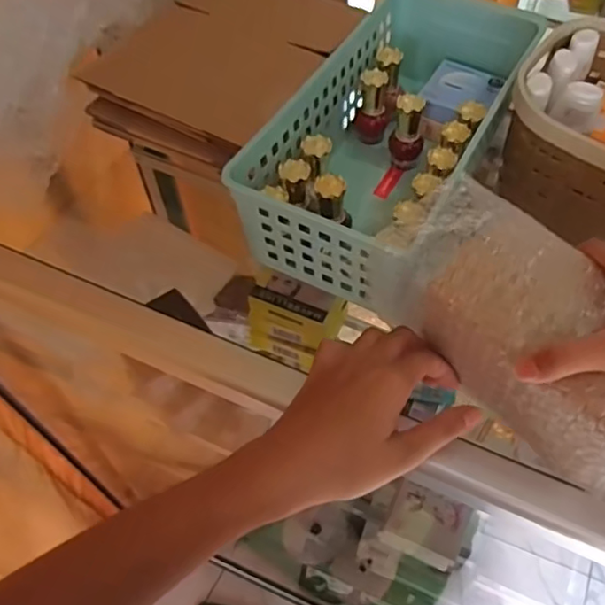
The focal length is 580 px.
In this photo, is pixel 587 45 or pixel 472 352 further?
pixel 587 45

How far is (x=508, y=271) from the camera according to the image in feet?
1.036

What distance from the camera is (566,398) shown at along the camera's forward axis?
287 millimetres

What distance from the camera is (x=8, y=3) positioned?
0.490 meters

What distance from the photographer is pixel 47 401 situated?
0.870 m

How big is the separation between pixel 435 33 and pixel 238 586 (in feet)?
3.891

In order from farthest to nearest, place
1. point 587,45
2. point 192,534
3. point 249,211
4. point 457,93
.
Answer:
point 457,93 → point 587,45 → point 249,211 → point 192,534

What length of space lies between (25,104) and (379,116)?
0.298 m

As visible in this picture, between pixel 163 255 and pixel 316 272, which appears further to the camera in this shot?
pixel 163 255

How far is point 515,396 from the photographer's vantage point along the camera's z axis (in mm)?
322

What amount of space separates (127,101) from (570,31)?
1.159 feet

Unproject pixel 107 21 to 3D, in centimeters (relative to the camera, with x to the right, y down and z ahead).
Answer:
(-17.0, -24.8, 55.3)

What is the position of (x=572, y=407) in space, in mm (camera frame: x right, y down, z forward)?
(142, 55, 285)

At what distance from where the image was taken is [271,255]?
0.424 meters

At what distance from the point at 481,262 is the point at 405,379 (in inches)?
3.14

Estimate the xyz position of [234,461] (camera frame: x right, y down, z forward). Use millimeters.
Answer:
(-37, 88, 318)

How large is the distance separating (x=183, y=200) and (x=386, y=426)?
0.715 meters

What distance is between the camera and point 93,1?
1.760 feet

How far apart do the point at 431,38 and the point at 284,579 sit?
43.13 inches

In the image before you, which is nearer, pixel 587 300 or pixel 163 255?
pixel 587 300

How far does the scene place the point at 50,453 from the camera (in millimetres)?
951

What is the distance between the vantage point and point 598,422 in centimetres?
27.6

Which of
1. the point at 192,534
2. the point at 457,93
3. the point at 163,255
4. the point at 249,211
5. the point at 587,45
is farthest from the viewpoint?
the point at 163,255
